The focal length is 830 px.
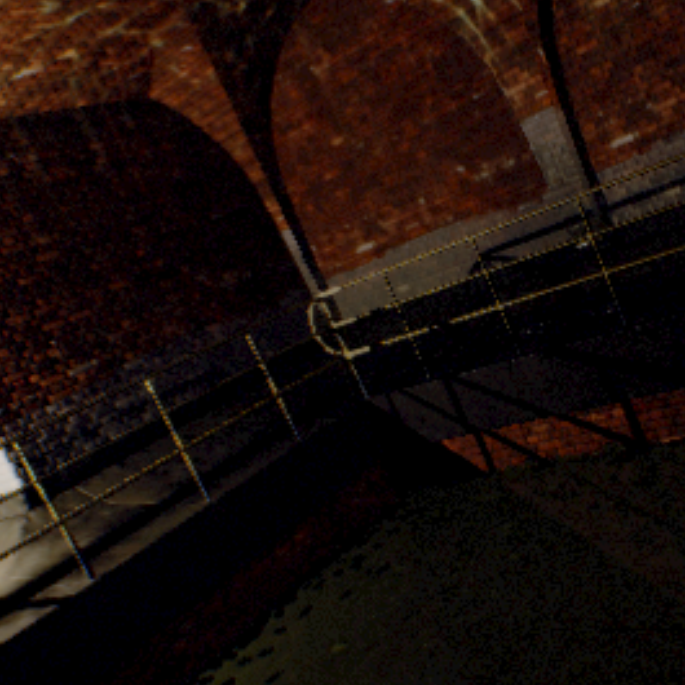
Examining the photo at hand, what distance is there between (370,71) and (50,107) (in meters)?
3.76

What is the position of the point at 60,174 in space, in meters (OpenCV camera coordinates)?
(-3.12, -1.96, 10.67)

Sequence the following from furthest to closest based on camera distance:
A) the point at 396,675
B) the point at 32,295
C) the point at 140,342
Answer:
the point at 140,342
the point at 32,295
the point at 396,675

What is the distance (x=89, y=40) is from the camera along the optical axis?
9.69 m

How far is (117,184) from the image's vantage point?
11123 mm

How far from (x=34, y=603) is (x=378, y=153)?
6.69m

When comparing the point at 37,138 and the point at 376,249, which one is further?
the point at 376,249

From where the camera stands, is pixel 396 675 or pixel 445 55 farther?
pixel 445 55

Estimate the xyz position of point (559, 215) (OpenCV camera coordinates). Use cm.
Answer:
(270, -157, 987)

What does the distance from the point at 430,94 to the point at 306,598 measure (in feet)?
20.2

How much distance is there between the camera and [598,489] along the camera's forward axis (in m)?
8.24

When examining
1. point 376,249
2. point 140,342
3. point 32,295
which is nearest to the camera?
point 32,295

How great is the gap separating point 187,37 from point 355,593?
22.0 feet

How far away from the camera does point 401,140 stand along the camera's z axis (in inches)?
433

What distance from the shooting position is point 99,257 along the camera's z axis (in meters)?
10.7

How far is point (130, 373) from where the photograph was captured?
419 inches

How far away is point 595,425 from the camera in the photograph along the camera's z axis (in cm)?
798

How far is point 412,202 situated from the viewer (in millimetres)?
11239

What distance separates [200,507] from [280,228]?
551 centimetres

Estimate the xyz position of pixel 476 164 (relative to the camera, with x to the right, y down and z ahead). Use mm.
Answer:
(1746, -2263, 10373)

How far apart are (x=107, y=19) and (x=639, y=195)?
598 centimetres

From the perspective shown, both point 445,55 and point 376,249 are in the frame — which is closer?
point 445,55

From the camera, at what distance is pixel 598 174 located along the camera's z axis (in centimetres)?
934
